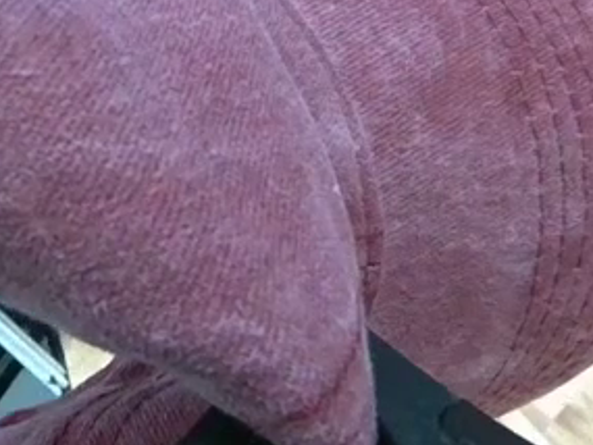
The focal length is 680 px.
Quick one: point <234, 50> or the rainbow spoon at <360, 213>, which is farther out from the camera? No rainbow spoon in view, so I can't say.
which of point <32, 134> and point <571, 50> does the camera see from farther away Point <571, 50> is deeper.
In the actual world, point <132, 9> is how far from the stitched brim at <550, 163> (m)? 0.077 m or so.
